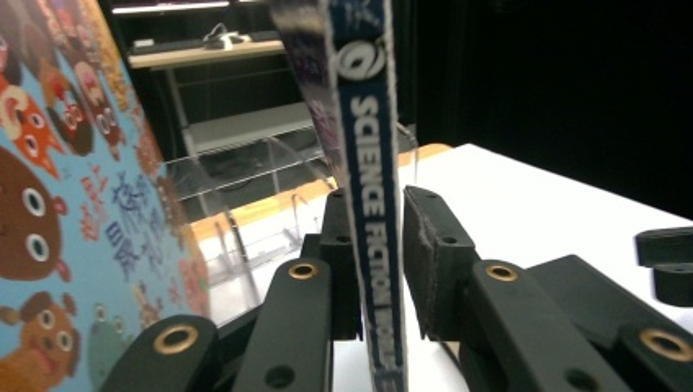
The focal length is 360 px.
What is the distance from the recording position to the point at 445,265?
76 mm

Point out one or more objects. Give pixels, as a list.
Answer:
- upright science-fiction paperback (371, 203)

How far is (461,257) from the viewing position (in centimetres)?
7.6
